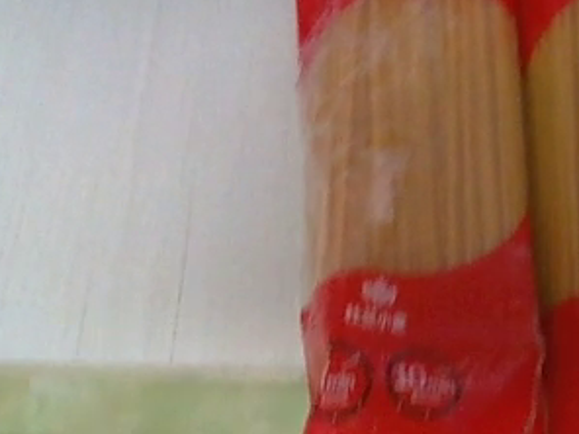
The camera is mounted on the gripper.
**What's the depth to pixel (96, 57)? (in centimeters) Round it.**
33cm.

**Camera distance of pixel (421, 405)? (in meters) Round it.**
0.20m.

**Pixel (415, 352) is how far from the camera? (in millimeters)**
207mm.

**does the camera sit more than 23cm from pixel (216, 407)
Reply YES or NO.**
YES.

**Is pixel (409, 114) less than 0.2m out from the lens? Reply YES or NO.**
NO.

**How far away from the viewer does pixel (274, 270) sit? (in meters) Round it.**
0.27m.

